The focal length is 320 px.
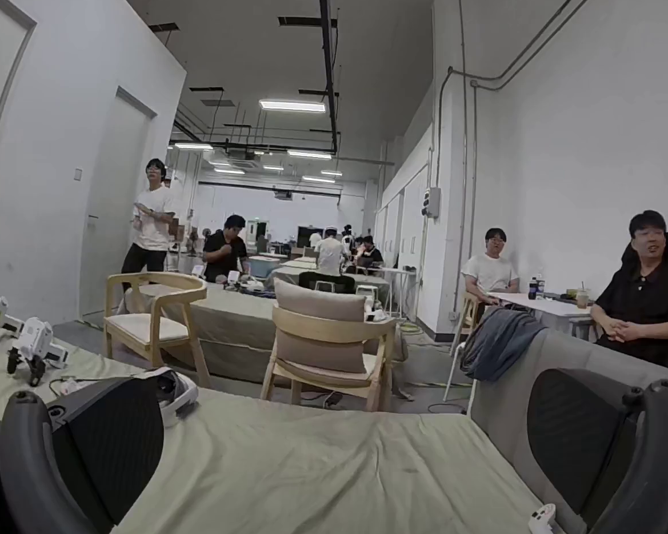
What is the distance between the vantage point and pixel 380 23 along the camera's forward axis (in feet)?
16.167

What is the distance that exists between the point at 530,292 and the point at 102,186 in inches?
151.13

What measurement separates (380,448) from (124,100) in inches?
142.63

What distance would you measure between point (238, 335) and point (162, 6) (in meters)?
6.533

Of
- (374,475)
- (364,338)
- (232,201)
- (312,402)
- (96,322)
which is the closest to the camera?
(374,475)

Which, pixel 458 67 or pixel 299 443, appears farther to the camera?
pixel 458 67

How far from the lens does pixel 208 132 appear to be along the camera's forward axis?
29.170 feet

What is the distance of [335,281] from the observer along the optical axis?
5.179 metres

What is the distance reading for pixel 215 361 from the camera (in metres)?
2.124

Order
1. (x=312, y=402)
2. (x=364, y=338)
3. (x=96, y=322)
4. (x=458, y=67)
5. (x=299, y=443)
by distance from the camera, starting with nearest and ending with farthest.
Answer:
1. (x=299, y=443)
2. (x=364, y=338)
3. (x=312, y=402)
4. (x=96, y=322)
5. (x=458, y=67)

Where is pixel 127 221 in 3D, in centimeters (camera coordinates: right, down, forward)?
(-232.5, -43.6, 316.9)

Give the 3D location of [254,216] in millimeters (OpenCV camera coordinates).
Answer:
(-2038, -1257, 8019)

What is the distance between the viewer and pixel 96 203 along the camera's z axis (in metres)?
2.563

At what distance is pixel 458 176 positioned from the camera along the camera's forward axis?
11.572 ft

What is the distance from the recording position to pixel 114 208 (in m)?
2.872

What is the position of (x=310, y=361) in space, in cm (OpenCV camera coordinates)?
(-10.8, 42.6, 143.2)

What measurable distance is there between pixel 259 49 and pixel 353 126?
137.17 inches

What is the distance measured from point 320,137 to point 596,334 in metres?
8.514

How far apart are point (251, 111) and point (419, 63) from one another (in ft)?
16.724

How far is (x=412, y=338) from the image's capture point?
12.290 feet

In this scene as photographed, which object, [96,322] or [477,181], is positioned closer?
[96,322]

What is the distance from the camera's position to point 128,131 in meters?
2.832
